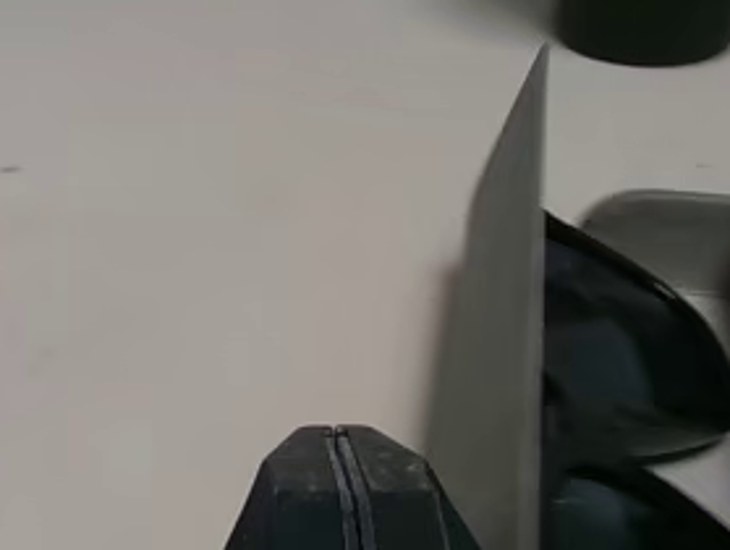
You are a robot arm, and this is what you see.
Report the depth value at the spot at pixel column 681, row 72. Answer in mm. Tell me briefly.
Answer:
Roughly 339 mm from the viewpoint.
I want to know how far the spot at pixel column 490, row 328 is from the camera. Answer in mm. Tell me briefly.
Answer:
166 mm or so.
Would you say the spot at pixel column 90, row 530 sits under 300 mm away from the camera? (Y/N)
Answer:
Y
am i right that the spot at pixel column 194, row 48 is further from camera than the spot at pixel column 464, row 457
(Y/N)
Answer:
Y
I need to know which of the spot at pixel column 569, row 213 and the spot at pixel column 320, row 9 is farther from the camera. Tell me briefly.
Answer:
the spot at pixel column 320, row 9
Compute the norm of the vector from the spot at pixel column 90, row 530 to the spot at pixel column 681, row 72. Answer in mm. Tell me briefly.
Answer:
The distance is about 243 mm.
